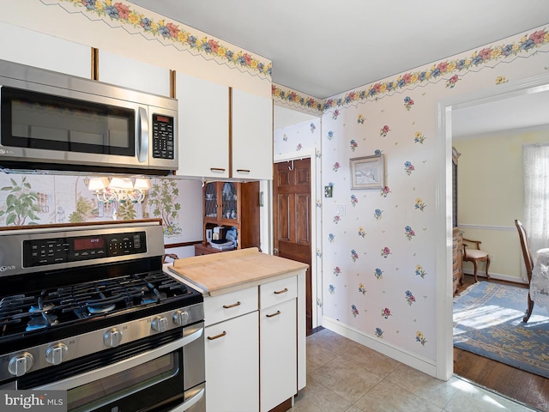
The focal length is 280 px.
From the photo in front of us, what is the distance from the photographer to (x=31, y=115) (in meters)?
1.16

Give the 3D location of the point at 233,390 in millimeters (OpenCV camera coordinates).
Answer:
(-223, 1009, 1532)

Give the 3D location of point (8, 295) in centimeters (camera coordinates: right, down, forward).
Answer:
(-121, 41, 127)

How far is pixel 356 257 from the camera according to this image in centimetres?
273

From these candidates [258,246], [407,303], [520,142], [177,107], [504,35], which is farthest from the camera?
[520,142]

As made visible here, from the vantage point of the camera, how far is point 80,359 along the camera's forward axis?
1.05 metres

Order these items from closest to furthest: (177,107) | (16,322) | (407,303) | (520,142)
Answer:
(16,322) < (177,107) < (407,303) < (520,142)

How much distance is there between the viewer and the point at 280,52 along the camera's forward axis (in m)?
2.02

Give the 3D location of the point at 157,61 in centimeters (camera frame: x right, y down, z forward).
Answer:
(-69, -85, 164)

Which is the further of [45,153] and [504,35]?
[504,35]

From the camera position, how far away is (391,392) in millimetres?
2021

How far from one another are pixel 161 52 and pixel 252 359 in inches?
73.7

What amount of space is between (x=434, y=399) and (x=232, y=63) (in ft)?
8.97

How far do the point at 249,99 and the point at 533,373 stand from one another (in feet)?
9.92

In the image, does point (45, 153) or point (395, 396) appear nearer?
point (45, 153)

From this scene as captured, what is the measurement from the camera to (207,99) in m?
1.71

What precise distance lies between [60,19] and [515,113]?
4.66 m

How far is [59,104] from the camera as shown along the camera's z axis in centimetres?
123

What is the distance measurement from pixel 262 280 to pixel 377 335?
1.59 meters

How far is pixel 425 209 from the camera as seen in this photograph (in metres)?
2.25

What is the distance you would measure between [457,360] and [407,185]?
1574mm

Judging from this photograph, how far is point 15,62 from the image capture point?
1190mm

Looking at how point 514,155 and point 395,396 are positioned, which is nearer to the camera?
point 395,396
